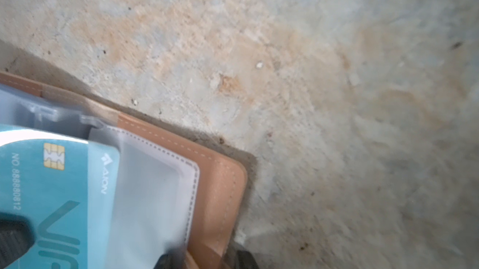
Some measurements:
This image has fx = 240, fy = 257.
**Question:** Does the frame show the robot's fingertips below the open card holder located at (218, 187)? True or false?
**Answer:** True.

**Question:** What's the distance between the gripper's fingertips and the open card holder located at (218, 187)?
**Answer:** Estimated at 2.9 cm.

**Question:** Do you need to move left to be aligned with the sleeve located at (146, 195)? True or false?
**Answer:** true

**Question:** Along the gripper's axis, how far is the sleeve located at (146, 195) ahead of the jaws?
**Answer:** Approximately 1.6 cm.

